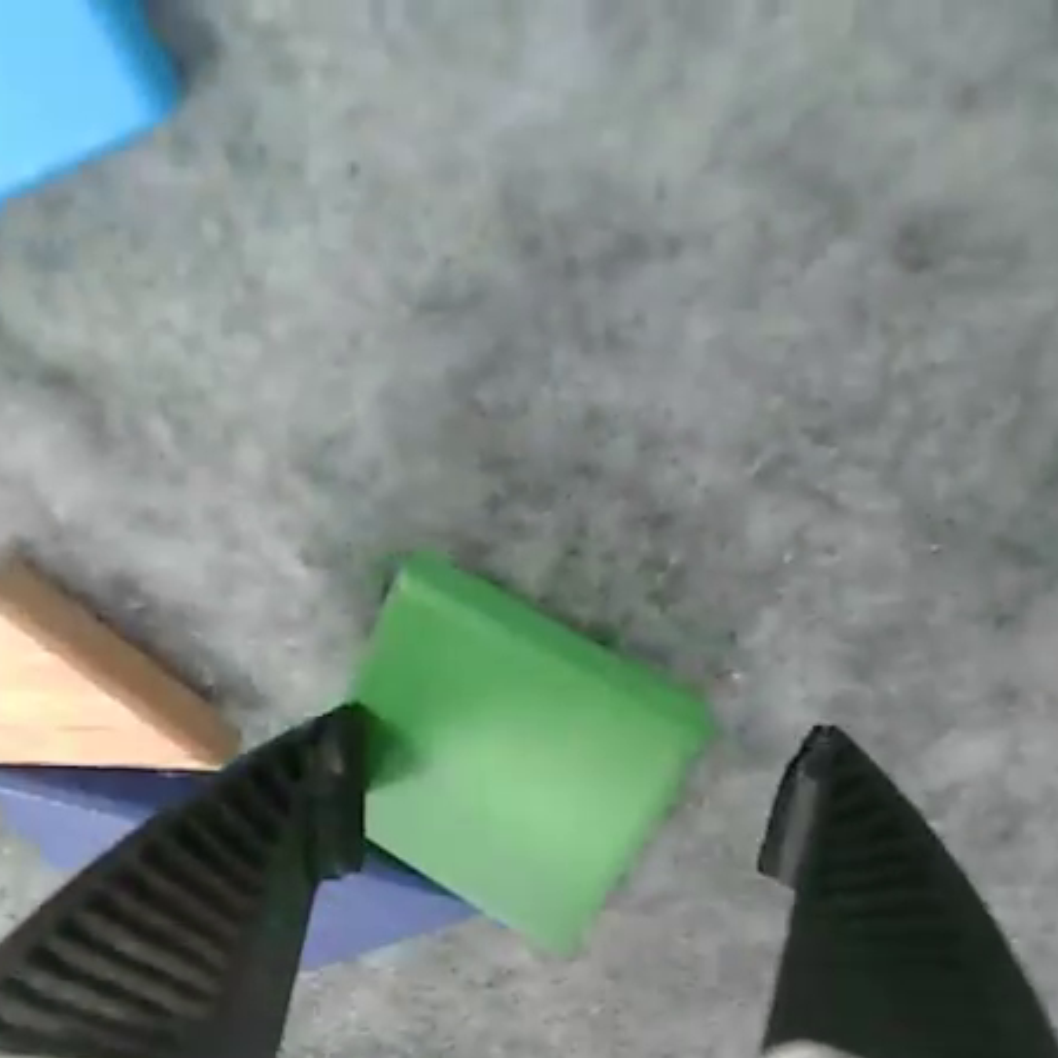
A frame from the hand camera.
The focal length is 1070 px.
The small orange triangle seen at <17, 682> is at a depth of 112 mm.
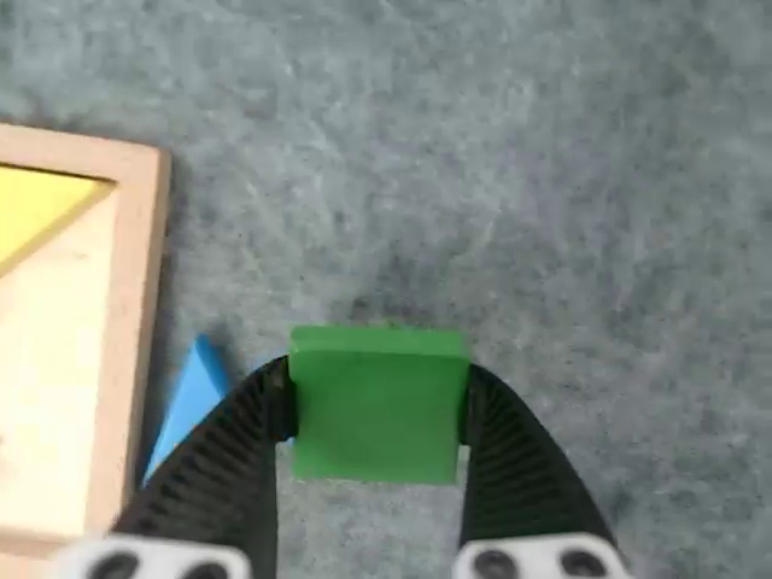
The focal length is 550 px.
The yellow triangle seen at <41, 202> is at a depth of 136 mm.
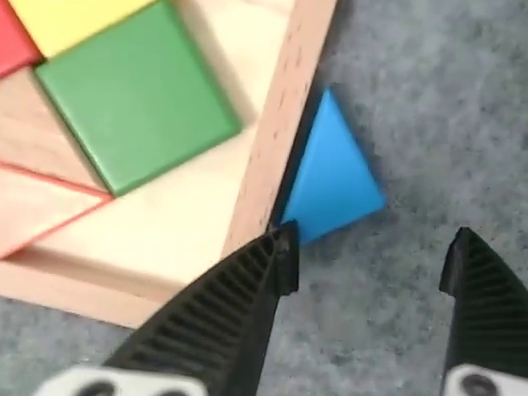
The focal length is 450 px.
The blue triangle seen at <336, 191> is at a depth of 119 mm.
